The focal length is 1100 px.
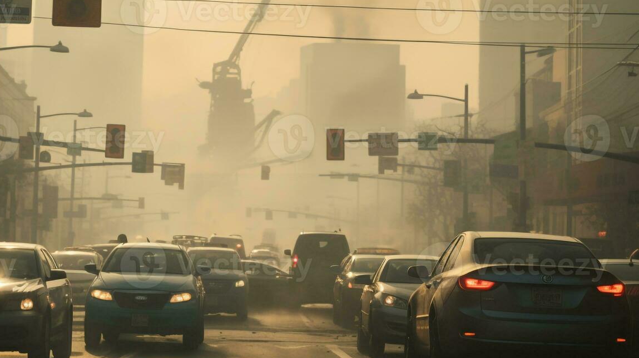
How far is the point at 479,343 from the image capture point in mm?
11252

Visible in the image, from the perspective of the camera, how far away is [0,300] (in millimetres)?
14074

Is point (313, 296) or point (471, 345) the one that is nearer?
point (471, 345)

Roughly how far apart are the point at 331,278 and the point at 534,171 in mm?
48403

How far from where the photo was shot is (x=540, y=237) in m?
12.2

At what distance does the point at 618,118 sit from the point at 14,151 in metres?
42.0

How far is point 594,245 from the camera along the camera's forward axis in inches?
1560

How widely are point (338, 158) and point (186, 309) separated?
3205 cm

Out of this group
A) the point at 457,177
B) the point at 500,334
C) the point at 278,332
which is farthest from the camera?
the point at 457,177

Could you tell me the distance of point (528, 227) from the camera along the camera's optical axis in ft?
175

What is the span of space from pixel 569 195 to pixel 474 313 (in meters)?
58.8

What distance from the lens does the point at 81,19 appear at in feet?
55.8

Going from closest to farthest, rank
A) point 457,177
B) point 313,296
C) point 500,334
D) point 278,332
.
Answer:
point 500,334, point 278,332, point 313,296, point 457,177

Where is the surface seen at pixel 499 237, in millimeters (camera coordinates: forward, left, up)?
(12173, -1961, -634)

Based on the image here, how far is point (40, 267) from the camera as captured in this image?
15.4m

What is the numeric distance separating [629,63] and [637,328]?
79.8 feet

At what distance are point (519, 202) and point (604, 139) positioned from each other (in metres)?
34.5

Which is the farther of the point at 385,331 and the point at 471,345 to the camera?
the point at 385,331

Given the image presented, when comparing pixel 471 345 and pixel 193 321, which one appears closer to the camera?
pixel 471 345

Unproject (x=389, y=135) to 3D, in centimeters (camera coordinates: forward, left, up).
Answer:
(5056, -317, 198)

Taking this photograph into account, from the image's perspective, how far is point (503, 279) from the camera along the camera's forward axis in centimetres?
1135

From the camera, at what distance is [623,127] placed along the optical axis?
74.9 m

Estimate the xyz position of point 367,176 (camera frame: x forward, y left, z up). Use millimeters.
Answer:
(77000, -3363, 178)
